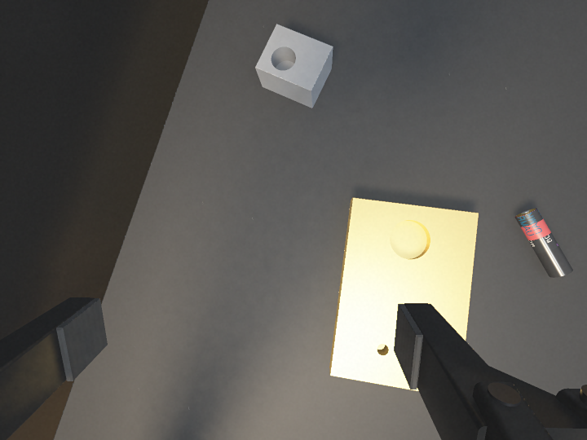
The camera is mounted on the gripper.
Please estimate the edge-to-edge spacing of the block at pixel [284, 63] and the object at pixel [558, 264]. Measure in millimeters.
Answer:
around 251 millimetres
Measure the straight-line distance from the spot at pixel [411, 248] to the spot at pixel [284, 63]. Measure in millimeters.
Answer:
around 251 millimetres
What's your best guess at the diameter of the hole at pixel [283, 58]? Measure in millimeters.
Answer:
around 26 millimetres
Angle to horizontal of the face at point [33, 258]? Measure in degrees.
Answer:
around 90 deg
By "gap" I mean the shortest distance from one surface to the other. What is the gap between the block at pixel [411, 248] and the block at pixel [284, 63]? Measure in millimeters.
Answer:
around 118 millimetres
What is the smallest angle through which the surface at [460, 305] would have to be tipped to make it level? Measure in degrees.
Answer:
around 0 deg
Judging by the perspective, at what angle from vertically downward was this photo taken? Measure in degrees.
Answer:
around 7 deg
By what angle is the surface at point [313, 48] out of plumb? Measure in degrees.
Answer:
around 90 deg
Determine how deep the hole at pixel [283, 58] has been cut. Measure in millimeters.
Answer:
around 26 millimetres
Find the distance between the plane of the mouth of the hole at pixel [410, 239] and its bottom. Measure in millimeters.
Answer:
around 11 millimetres
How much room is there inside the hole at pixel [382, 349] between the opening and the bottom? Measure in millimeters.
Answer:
around 19 millimetres
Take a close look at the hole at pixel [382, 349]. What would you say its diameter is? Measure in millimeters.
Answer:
around 12 millimetres
